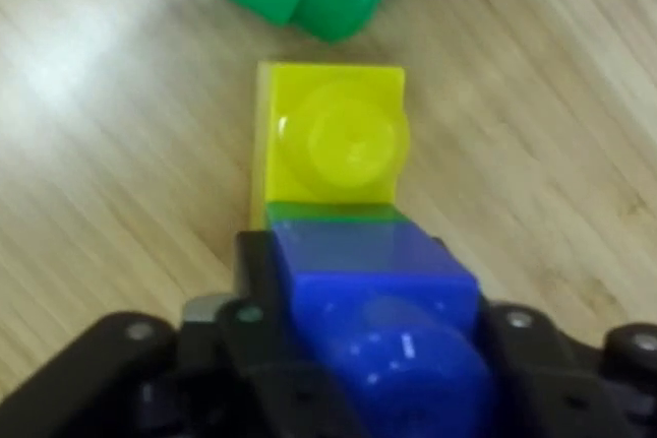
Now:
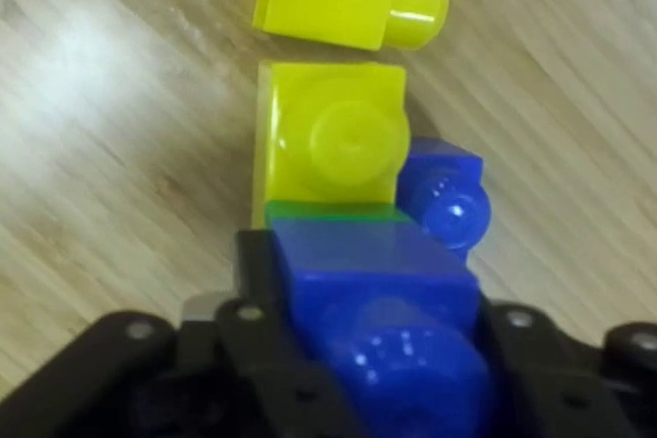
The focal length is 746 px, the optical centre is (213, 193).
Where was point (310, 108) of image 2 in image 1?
moved
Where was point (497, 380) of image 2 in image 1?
on the gripper
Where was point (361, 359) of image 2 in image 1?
moved
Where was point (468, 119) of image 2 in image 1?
out of view
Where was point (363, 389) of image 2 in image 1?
on the gripper
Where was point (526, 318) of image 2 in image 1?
on the gripper
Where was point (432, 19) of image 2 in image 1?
out of view
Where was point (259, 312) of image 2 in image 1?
on the gripper
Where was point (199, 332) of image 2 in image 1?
on the gripper
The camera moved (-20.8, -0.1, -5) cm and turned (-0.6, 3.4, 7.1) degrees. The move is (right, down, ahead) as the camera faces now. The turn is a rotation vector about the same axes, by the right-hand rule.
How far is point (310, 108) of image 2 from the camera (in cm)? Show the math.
In image 1: it moved, so can't triangulate
Estimated depth ≈ 17.8 cm
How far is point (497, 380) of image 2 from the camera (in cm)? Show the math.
In image 1: it moves with the camera, so can't triangulate
Estimated depth ≈ 12.1 cm
